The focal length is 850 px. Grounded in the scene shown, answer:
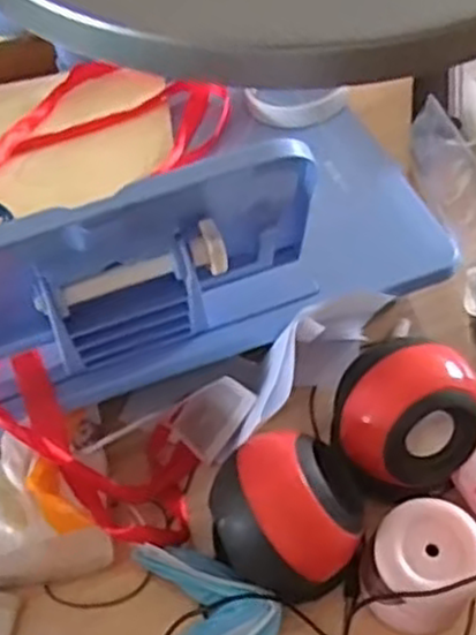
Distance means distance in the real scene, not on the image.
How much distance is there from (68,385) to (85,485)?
0.07m

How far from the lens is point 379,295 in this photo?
582mm

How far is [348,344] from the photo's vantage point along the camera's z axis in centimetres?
63.4

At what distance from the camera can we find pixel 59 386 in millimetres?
561

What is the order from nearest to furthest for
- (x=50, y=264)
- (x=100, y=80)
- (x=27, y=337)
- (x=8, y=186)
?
(x=50, y=264), (x=27, y=337), (x=8, y=186), (x=100, y=80)

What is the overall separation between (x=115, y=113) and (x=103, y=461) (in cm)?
32.2

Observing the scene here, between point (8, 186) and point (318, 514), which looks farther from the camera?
point (8, 186)

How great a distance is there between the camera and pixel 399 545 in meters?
0.50

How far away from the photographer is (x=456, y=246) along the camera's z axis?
61.0 centimetres

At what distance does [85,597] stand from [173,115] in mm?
416

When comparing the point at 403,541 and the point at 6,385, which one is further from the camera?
the point at 6,385

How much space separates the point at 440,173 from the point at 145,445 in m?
0.30

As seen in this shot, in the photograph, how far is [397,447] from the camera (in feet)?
1.76

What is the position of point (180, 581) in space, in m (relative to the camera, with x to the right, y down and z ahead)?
(-0.038, 0.174, 0.549)

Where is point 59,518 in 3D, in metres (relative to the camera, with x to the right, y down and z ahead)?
(-0.113, 0.127, 0.533)

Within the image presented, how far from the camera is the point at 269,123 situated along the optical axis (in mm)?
722

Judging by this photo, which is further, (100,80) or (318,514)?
(100,80)

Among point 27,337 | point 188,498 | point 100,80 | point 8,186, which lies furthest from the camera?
point 100,80

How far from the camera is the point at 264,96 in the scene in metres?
0.75

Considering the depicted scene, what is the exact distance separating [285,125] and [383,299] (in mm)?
208

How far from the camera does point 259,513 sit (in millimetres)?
503

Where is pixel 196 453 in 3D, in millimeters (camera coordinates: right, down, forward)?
(-30, 100, 617)

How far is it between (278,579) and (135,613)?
0.370ft
